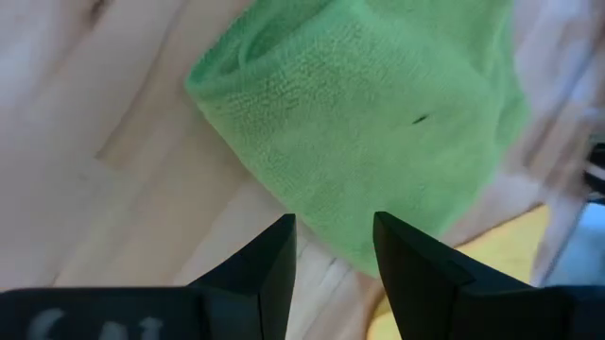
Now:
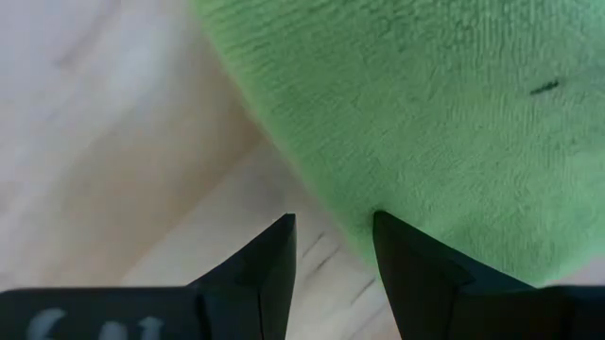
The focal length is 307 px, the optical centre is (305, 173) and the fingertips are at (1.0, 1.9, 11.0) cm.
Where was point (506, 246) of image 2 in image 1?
[416, 213]
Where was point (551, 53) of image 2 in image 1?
[419, 101]
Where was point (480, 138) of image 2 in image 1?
[390, 152]
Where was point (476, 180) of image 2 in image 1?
[391, 177]
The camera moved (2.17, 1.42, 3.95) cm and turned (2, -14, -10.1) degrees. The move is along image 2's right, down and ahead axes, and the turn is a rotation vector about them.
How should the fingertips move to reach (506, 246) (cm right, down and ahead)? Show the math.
Match in image 1: (416, 213)
Lens distortion: small, but the point shifts too little to triangulate reliably
Estimated depth ≈ 12.4 cm
Right of the camera = (x - centre x) × depth / focal length = (506 - 305) × 12.4 / 307 = 8.1 cm
Down from the camera = (y - centre y) × depth / focal length = (246 - 173) × 12.4 / 307 = 2.9 cm
Offset = (right, down, depth) - fingertips = (8.1, 2.9, 12.4) - (1.0, 1.9, 11.0) = (7.1, 1.0, 1.4) cm
If I closed now, would that point be between the fingertips? no
